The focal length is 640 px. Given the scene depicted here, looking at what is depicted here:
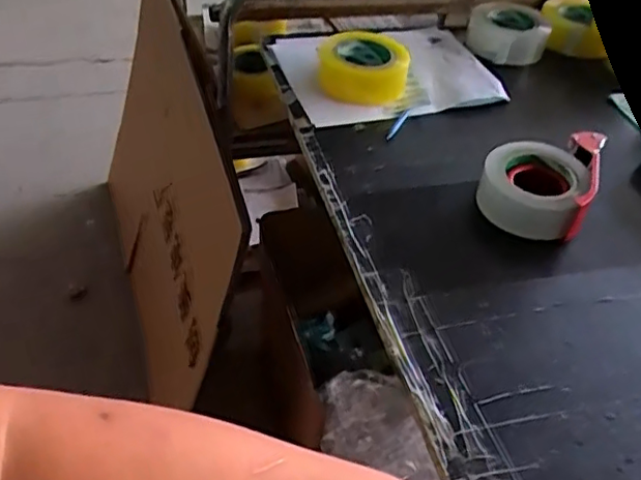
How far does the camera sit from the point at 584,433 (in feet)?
1.77

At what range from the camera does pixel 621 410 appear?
0.56 meters

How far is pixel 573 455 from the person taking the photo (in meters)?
0.52

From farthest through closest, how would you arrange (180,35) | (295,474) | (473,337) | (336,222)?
(180,35) > (336,222) > (473,337) > (295,474)

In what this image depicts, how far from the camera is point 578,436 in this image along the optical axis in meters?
0.54

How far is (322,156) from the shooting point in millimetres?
783

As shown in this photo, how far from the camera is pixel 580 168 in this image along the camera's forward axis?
29.19 inches

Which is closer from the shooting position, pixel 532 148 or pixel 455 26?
pixel 532 148

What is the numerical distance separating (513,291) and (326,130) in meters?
0.33

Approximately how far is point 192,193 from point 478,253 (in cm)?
101.7

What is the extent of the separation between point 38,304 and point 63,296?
66 mm

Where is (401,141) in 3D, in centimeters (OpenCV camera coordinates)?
(10.4, -12.7, 81.9)

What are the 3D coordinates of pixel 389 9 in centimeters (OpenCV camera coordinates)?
(12.1, -40.1, 111.1)

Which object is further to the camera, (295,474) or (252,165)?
(252,165)

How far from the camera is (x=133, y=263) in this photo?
1.60 meters

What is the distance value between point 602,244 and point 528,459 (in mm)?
296

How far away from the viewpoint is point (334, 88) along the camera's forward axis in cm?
86.2

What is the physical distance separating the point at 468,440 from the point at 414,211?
0.909 ft

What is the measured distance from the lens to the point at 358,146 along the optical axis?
0.81 meters

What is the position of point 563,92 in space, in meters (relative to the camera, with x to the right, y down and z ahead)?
(0.378, -0.229, 0.991)

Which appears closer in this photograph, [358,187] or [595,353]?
[595,353]

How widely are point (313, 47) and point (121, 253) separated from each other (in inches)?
35.15

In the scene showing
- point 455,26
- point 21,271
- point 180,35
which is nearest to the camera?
point 455,26
